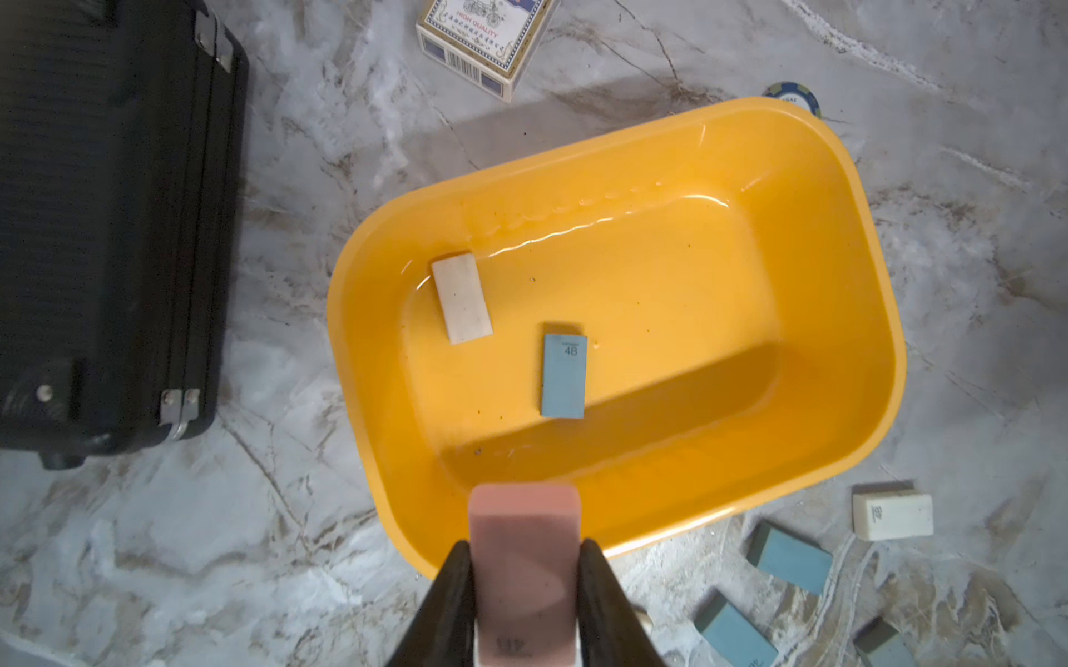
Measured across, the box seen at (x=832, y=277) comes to 163 mm.
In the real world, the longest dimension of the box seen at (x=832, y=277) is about 238 mm.
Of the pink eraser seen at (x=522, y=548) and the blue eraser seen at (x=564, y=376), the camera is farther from the blue eraser.
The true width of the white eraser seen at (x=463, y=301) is 25 mm.
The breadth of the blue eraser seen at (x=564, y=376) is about 25 mm.
